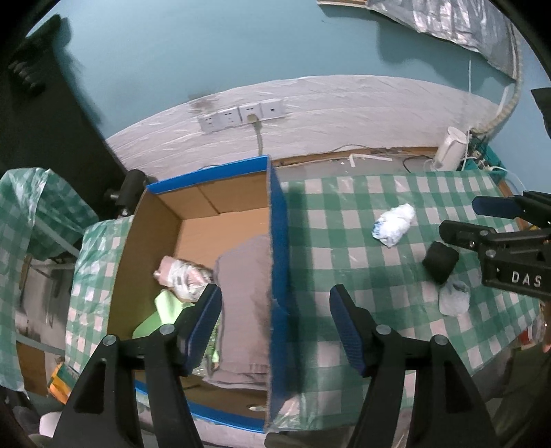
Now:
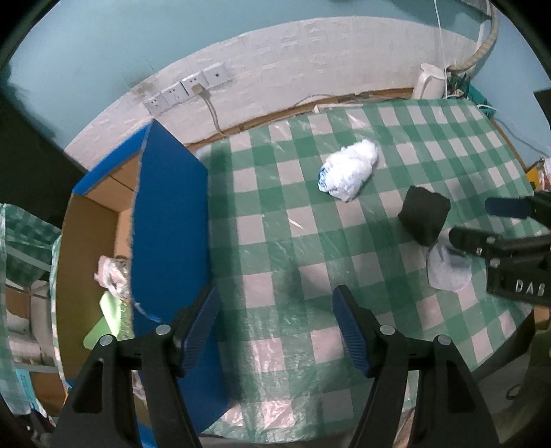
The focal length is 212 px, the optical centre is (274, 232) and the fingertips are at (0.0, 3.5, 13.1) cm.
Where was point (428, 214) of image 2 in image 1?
[442, 261]
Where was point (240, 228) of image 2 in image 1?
[314, 256]
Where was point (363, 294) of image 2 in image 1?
[396, 314]
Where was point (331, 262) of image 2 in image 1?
[375, 289]
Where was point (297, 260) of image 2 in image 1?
[354, 285]
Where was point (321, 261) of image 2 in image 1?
[369, 288]
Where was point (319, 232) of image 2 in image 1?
[369, 267]
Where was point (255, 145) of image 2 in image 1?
[325, 192]
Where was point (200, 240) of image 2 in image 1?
[284, 260]
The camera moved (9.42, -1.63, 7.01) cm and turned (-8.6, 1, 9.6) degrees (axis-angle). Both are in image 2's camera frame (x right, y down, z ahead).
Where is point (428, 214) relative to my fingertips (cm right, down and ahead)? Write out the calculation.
Match in image 1: (442, 261)
Lens distortion: too large to triangulate
Depth ≈ 18.4 cm
Right of the camera ≈ 16.6 cm
Down from the camera ≈ -1.9 cm
Offset = (right, down, depth) - fingertips = (16.6, -1.9, 18.4) - (0.0, 3.5, 13.1) = (16.6, -5.4, 5.3) cm
Would the fingertips close on that exact spot? no
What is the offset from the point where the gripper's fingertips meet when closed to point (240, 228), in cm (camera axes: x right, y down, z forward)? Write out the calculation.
Match in image 1: (314, 256)
Lens distortion: small
With the camera's turn undone = (314, 256) rotated by (8.6, -1, -9.6) degrees = (311, 218)
Parallax in x = 311 - 240 = 71 px
Pixels from centre = 311 - 274 = 37 px
Depth = (focal length * move right - pixels from centre * move ahead) / parallax = (212 * 9.42 - 37 * 7.01) / 71 = (1997.04 - 259.37) / 71 = 1737.67 / 71 = 24.5 cm
Right of the camera = (x - centre x) * depth / focal length = (240 - 274) * 24.5 / 212 = -3.9 cm
Down from the camera = (y - centre y) * depth / focal length = (228 - 232) * 24.5 / 212 = -0.5 cm
Offset = (right, down, depth) - fingertips = (-3.9, -0.5, 24.5) - (0.0, 3.5, 13.1) = (-3.9, -4.0, 11.4) cm
Would the fingertips close on that exact spot? no
